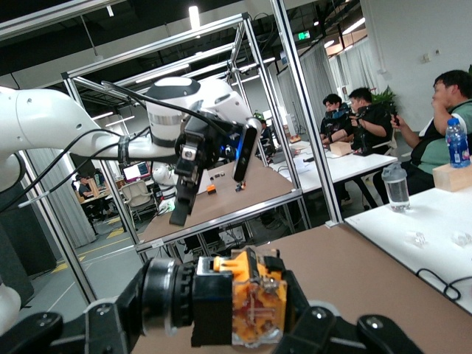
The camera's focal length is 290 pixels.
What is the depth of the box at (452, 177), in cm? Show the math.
True size: about 10.4 cm
Opposite edges: (452, 167), (452, 191)
Size in the image = 191 - 167 = 24 px
Distance from the camera = focal length * true size / size in the image = 290 * 10.4 / 24 = 125.7 cm
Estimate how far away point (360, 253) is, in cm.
102.6
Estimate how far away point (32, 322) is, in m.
0.099
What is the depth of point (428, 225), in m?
1.055
